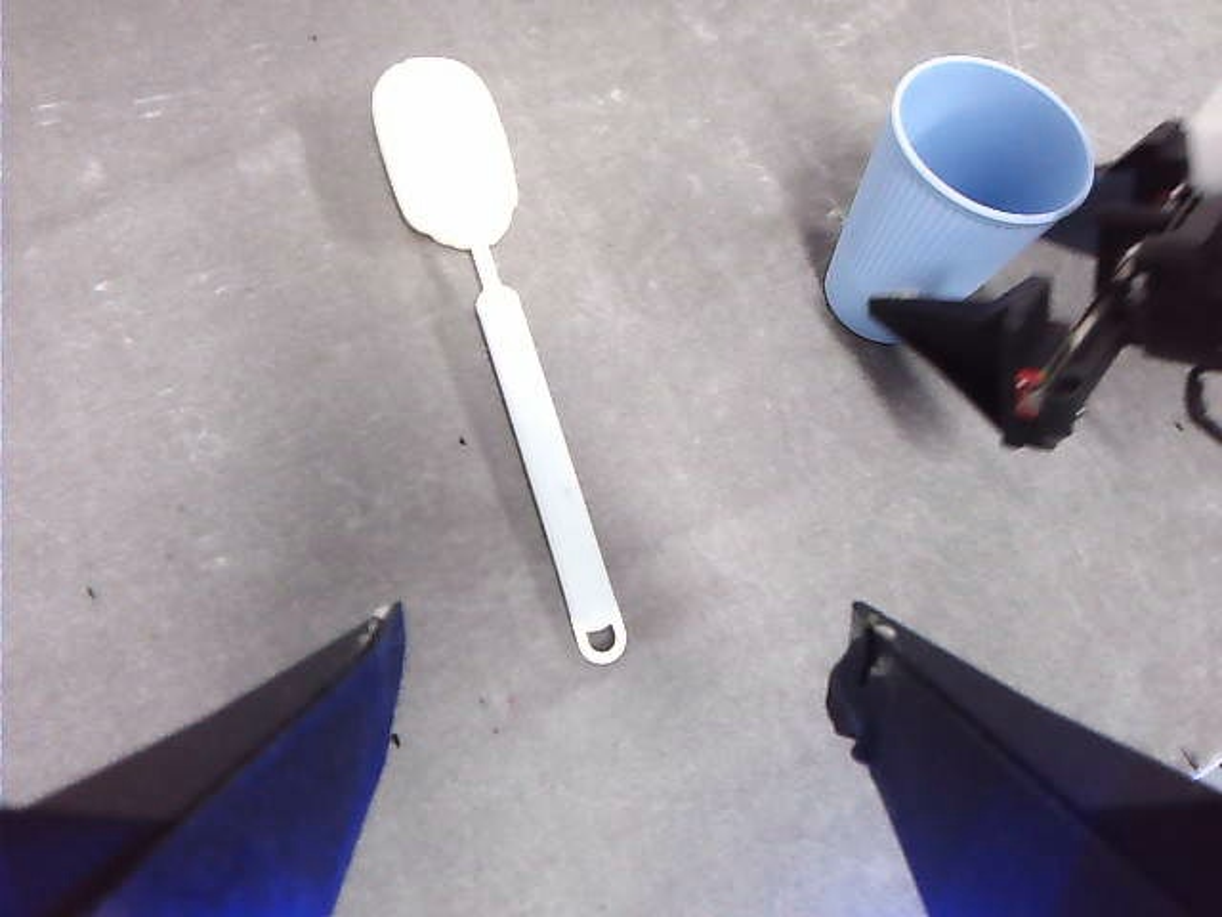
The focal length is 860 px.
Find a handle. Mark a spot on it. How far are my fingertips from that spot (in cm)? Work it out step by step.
Where the fingertips would meet: at (632, 668), depth ≈ 12.3 cm
Handle: at (520, 344), depth ≈ 37.5 cm
Ahead = object depth − fingertip depth = 37.5 − 12.3 = 25.2 cm
Right of the fingertips ≈ -4.7 cm
Down from the fingertips ≈ -8.0 cm
Straight-line distance = √(ahead² + right² + down²) = √(25.2² + (-4.7)² + (-8.0)²) = 26.9 cm
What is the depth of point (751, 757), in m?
0.086
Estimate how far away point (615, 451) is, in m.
0.380
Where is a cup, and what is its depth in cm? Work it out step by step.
Position in the image: (982, 161)
Edge pixels: (884, 129), (998, 268)
Apparent span = √((998 − 884)² + (268 − 129)²) = 180 px
Actual span ≈ 7.4 cm
Depth = focal length × actual span / apparent span = 860 × 7.4 / 180 = 35.4 cm
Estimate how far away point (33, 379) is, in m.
0.352
